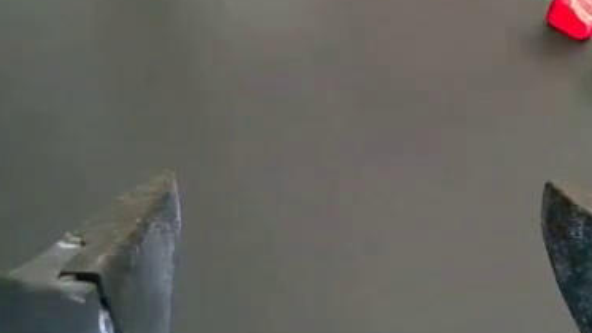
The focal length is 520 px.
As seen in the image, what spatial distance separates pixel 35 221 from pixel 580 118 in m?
0.340

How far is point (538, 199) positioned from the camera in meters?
0.293

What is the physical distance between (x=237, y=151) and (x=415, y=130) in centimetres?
11.3

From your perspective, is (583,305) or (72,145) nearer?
(583,305)

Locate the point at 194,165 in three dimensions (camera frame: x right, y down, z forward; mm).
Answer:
(-62, -1, 326)

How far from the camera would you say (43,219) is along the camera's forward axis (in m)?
0.319

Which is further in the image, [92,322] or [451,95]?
[451,95]

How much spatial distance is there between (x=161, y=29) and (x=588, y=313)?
0.355m

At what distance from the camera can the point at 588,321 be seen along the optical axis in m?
0.083

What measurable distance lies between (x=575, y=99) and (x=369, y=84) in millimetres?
136

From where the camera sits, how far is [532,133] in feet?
1.025

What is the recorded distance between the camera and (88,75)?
14.46 inches

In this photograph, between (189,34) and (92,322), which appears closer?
(92,322)

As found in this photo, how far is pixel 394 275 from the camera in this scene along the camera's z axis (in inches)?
11.12

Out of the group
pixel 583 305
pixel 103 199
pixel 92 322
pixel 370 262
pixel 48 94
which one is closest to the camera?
pixel 92 322

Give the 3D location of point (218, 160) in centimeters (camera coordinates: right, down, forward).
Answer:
(-4.7, -0.4, 32.5)

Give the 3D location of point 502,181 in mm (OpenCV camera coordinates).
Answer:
(123, 9, 300)

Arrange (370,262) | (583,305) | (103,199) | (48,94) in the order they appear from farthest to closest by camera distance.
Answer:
(48,94) > (103,199) > (370,262) > (583,305)

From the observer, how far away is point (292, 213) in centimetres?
30.5

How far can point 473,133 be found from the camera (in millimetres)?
316

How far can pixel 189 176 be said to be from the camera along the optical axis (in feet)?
1.059

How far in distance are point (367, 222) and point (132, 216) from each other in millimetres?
226

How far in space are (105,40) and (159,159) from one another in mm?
115
